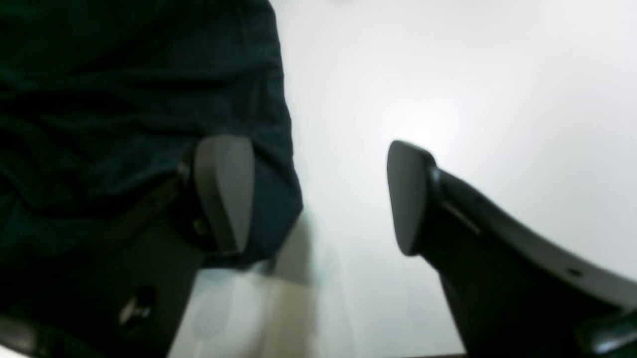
Tell me how far into the scene the point at x=418, y=317 sits, measured from the camera. Answer in a sentence. Its depth is about 16.0 centimetres.
The point at x=533, y=145 closer than 30 centimetres to the lens? (yes/no) yes
Range to the bare table at x=448, y=74? Tell me briefly. Somewhere near 19.4 centimetres.
So how far is the point at x=533, y=145 from the bare table at x=448, y=74? Tell me briefly. Close to 7.7 centimetres.
